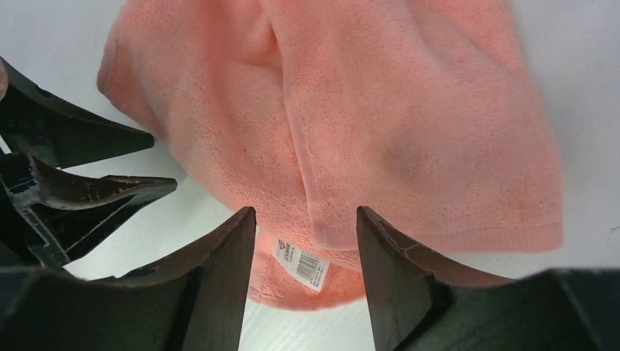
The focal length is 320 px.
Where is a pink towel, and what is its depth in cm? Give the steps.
Location: (330, 106)
Edge pixels: (174, 155), (558, 155)
Apparent size = 558 - 174 = 384 px
Physical size: about 20.9 cm
Distance = focal length * physical size / apparent size = 320 * 20.9 / 384 = 17.4 cm
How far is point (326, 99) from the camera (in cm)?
18.0
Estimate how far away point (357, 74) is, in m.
0.171
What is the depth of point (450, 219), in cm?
16.6
